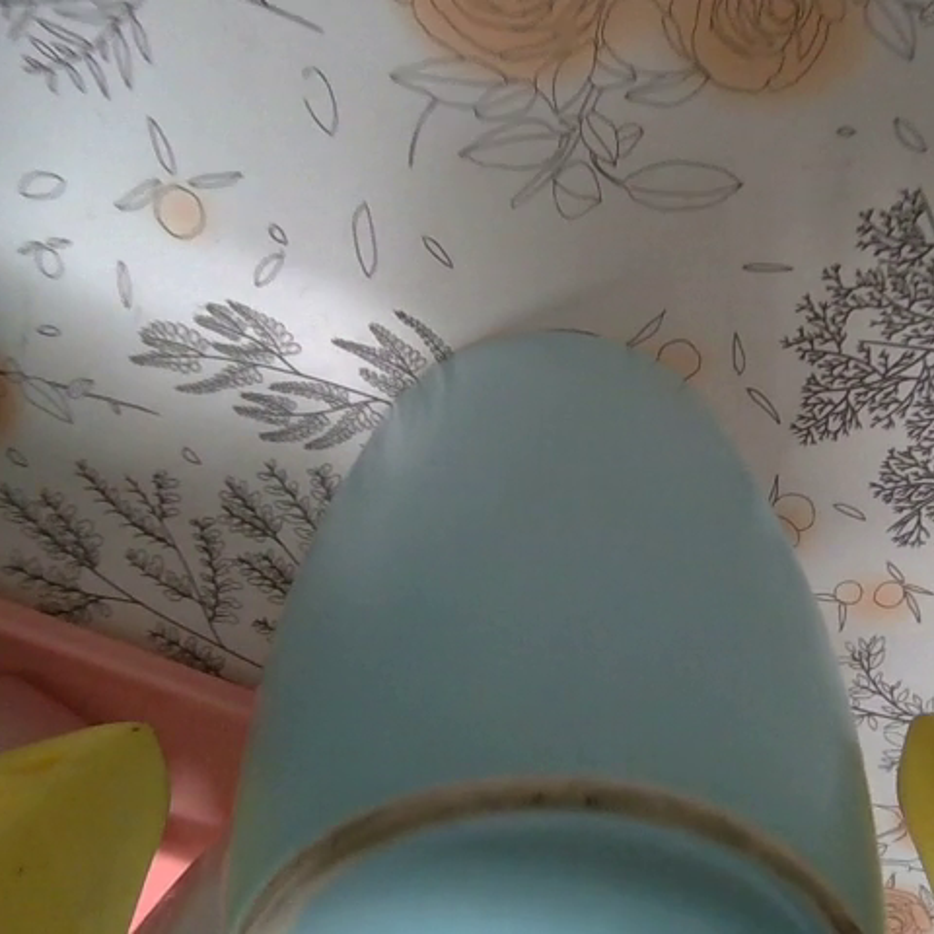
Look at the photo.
how far the light blue mug from gripper fingers
Give it in cm. Number only. 3.5
